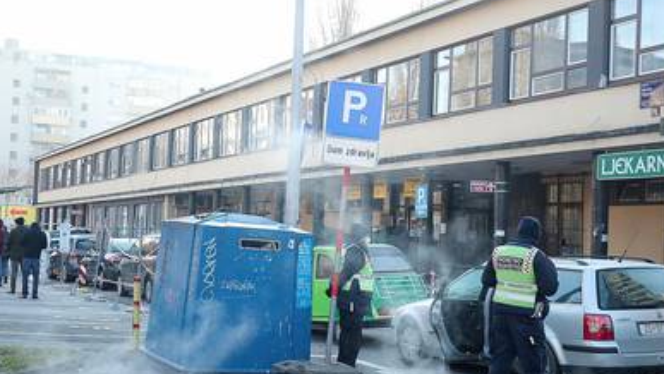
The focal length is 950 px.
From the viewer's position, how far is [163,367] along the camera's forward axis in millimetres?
10499

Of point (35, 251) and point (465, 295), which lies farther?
point (35, 251)

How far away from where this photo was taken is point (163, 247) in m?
11.1

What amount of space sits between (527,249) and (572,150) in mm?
14378

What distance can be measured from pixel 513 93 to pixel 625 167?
192 inches

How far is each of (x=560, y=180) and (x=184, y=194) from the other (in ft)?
77.0

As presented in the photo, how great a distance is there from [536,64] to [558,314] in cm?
1417

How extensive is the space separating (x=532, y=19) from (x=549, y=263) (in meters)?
16.6

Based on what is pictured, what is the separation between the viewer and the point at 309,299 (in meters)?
10.7

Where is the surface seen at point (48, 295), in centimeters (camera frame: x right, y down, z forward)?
(-681, 262, 2260)

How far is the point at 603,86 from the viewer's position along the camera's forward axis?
68.5ft

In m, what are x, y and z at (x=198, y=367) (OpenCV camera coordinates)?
(-1.44, 1.95, 10.08)

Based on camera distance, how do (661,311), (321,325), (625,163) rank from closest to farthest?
(661,311) < (321,325) < (625,163)

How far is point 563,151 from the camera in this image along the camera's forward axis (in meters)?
22.0

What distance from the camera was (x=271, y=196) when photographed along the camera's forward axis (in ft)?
123

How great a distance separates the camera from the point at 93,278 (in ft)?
86.6

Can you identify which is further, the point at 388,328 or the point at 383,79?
the point at 383,79

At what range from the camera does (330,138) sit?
33.4 ft

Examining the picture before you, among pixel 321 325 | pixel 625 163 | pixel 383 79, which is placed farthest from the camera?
pixel 383 79

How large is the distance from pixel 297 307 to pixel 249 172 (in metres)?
27.1

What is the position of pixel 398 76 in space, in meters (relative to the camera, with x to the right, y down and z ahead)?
(2.05, -3.39, 29.17)

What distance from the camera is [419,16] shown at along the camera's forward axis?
27.5 meters

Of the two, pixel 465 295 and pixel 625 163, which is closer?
pixel 465 295
